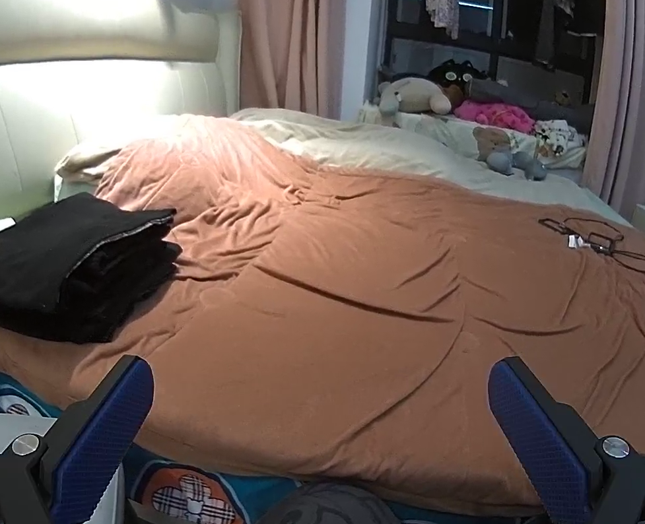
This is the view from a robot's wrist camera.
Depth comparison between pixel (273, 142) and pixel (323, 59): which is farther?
Pixel (323, 59).
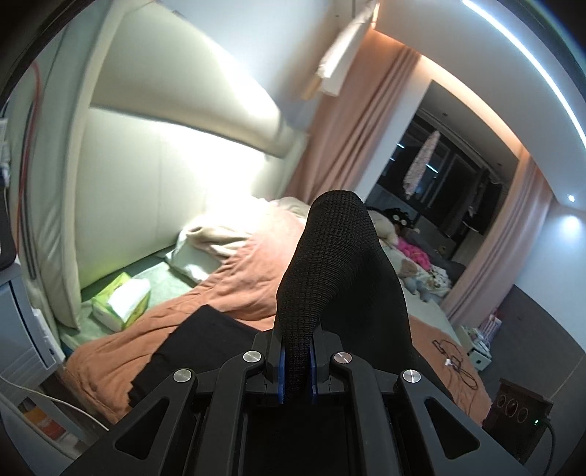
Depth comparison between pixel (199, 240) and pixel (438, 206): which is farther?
Pixel (438, 206).
